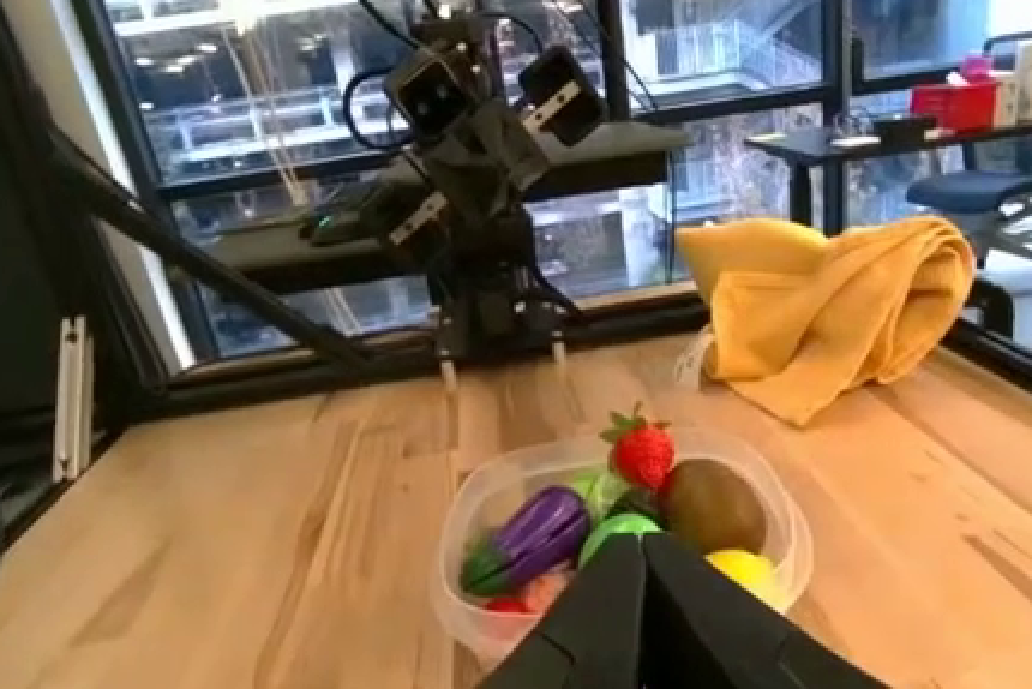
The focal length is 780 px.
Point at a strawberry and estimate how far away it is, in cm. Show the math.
Position in the image: (642, 442)
Edges: (624, 476), (650, 424)
Size in the image = sqrt((650 - 624)^2 + (476 - 424)^2) = 58 px
Physical size: about 3.0 cm
Depth = focal length * physical size / size in the image = 780 * 3.0 / 58 = 40.3 cm
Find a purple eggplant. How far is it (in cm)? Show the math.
Position in the image: (541, 538)
Edges: (505, 523), (546, 570)
Size in the image = sqrt((546 - 505)^2 + (570 - 523)^2) = 62 px
Physical size: about 2.9 cm
Depth = focal length * physical size / size in the image = 780 * 2.9 / 62 = 36.5 cm
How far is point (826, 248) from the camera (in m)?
0.606
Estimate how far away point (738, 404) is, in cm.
58.6
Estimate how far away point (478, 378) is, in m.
0.719
